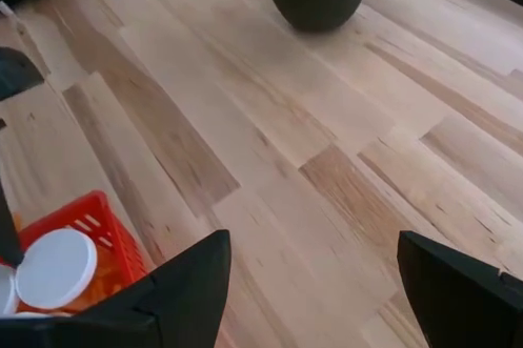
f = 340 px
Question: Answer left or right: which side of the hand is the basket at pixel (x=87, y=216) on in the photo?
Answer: left

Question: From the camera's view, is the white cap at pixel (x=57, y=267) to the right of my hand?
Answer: no

